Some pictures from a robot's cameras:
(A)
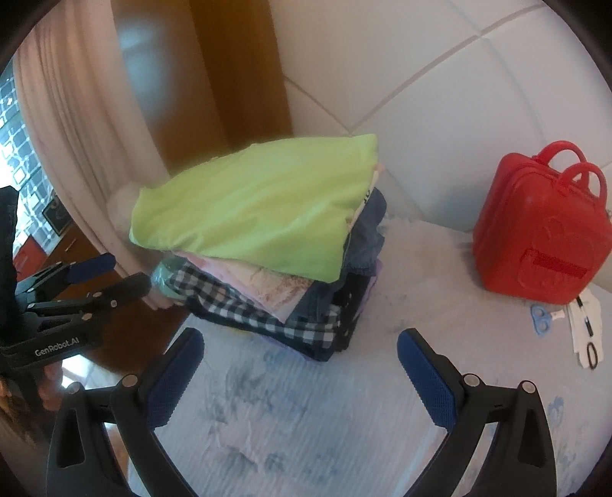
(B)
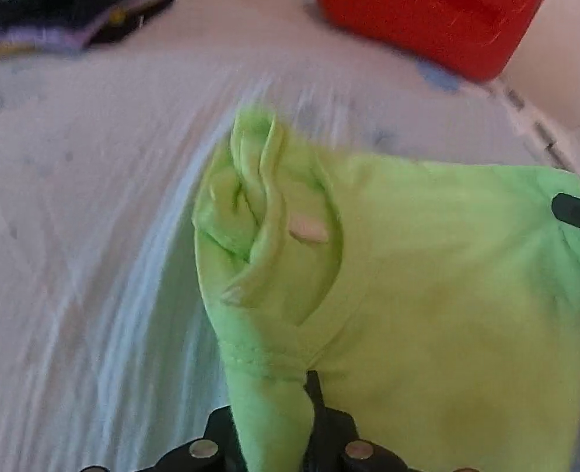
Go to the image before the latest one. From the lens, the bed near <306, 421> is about 27.2 cm away.
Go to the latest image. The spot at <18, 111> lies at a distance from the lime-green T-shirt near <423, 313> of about 37.7 cm.
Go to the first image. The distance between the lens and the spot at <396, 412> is 25.6 cm.
